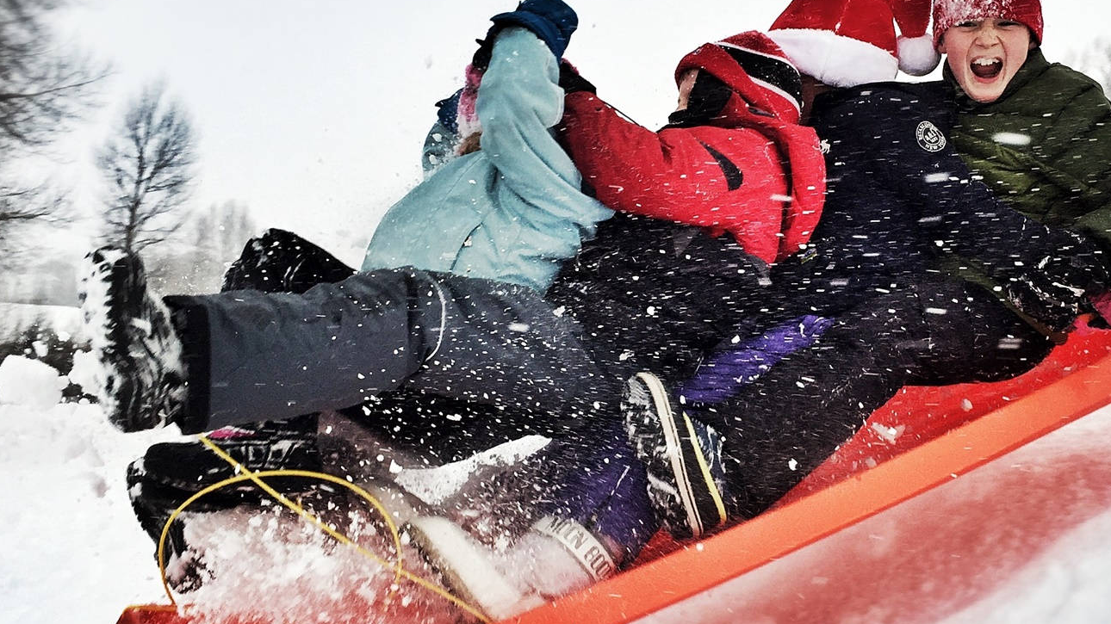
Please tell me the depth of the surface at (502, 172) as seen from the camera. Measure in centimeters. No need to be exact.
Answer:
about 111 cm
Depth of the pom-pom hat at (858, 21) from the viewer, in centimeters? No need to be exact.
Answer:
about 139 cm
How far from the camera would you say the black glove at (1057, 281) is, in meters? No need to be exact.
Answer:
about 1.29 m
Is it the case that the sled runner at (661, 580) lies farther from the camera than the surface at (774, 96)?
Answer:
no
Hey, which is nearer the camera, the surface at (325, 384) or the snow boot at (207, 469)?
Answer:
the surface at (325, 384)
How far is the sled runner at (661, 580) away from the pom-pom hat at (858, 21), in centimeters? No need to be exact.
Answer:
about 84 cm
